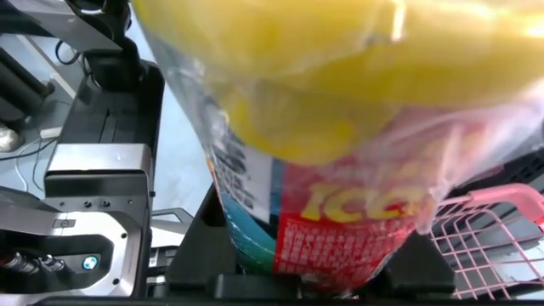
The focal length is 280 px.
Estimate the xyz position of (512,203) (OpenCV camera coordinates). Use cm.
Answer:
(29.4, 6.0, 33.4)

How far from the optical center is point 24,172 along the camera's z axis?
134.1cm

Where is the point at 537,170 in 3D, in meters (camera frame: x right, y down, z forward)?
(0.364, 0.023, 0.376)

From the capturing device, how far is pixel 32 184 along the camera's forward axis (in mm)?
1305

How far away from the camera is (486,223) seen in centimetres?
38.4

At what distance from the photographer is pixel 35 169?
1.345 meters

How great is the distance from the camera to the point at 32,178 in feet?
4.332

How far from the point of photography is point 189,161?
1262 millimetres

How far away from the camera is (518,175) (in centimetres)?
39.4

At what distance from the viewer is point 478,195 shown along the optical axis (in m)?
0.322

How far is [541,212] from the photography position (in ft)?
1.024

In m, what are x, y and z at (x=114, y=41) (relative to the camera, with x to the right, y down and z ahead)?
(-0.224, -0.163, 0.405)
